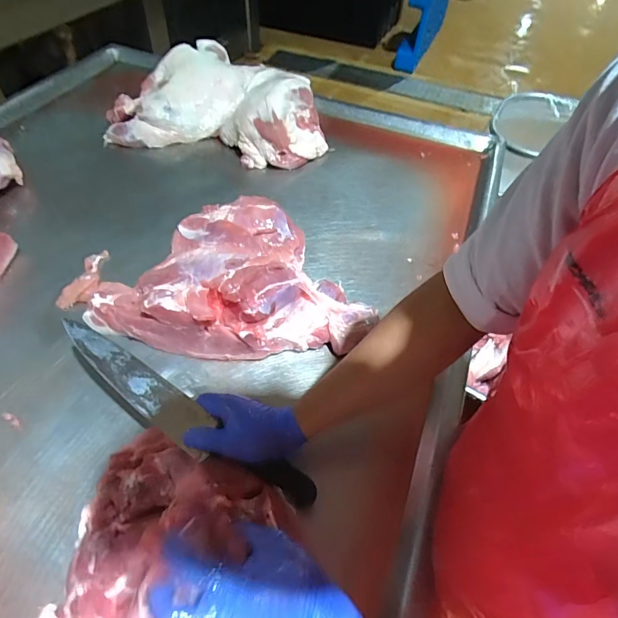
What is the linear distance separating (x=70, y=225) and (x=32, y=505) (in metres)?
0.459

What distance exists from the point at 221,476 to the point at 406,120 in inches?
35.59

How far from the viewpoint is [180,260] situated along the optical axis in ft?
2.076

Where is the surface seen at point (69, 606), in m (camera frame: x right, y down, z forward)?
(-0.226, 0.281, 0.382)

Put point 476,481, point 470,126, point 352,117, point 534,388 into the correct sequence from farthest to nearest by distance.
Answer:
1. point 470,126
2. point 352,117
3. point 476,481
4. point 534,388

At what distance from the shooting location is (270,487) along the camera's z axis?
0.451 m

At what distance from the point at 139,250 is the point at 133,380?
1.053 feet

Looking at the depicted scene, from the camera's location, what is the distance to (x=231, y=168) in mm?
878

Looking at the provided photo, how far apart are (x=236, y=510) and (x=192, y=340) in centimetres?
24.1

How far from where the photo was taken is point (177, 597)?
0.293 metres

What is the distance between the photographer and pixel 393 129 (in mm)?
993

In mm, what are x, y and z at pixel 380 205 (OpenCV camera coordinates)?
(147, -214, 838)

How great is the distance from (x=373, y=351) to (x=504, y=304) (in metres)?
0.136

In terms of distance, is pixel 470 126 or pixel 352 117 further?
pixel 470 126

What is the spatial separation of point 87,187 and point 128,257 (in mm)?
203

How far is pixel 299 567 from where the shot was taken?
32.8 cm

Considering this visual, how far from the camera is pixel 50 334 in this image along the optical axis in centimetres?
60.8

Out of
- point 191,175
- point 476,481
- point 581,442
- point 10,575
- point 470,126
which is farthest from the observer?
point 470,126

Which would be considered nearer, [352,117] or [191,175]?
[191,175]

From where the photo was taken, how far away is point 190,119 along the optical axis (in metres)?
0.914

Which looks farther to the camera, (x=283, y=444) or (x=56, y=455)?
(x=56, y=455)

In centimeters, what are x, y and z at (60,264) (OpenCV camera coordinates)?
(-41.5, -7.4, 67.5)

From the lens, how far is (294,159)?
87.5 centimetres
